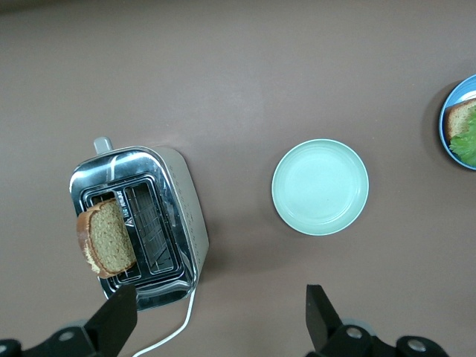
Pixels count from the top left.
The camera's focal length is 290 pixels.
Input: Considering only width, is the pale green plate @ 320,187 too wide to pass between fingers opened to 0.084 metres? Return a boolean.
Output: True
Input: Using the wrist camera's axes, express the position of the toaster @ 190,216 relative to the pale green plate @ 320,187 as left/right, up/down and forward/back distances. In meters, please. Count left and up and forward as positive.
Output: [0.250, -0.046, -0.125]
